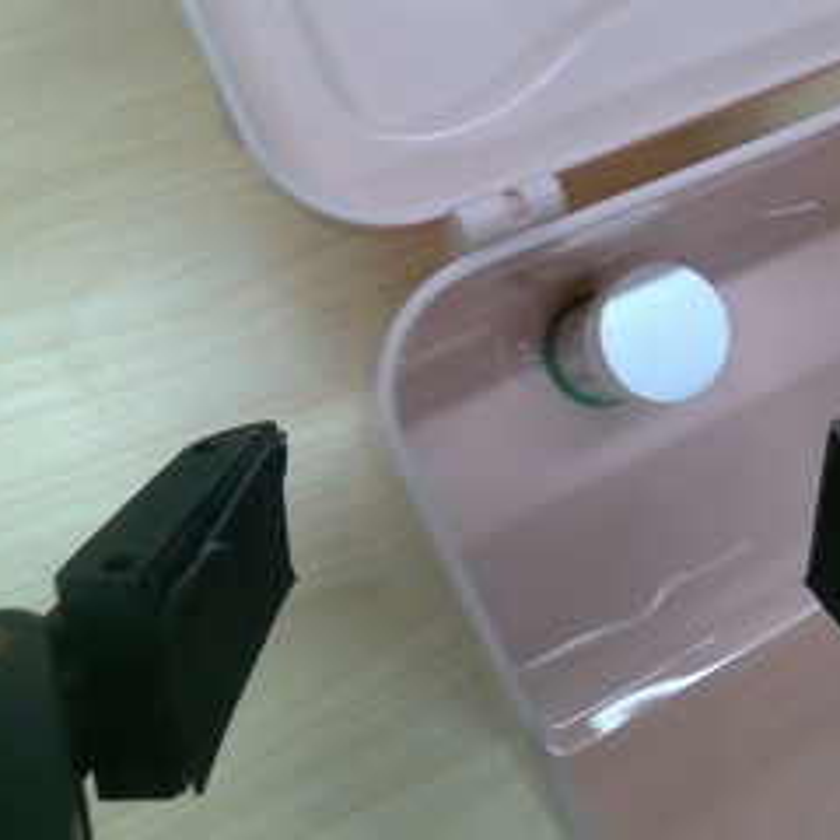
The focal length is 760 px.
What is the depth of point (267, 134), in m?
0.136
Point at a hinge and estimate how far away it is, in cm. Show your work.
Pixel: (530, 204)
Edge pixels: (449, 235), (563, 191)
Size in pixels = √((563 − 449)² + (235 − 191)²) = 122 px
Actual size ≈ 2.1 cm
Distance = focal length × actual size ÷ size in pixels = 760 × 2.1 ÷ 122 = 13.1 cm
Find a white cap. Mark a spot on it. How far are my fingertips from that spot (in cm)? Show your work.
Where the fingertips would meet: at (541, 470), depth ≈ 11.4 cm
White cap: at (659, 316), depth ≈ 21.4 cm
Forward = object depth − fingertip depth = 21.4 − 11.4 = 10.0 cm
Right of the fingertips ≈ 4.2 cm
Down from the fingertips ≈ -3.7 cm
Total distance = √(forward² + right² + down²) = √(10.0² + 4.2² + (-3.7)²) = 11.5 cm
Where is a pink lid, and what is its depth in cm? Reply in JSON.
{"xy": [407, 103], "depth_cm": 15.8}
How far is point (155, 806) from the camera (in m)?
0.233
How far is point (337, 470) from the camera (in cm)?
25.1
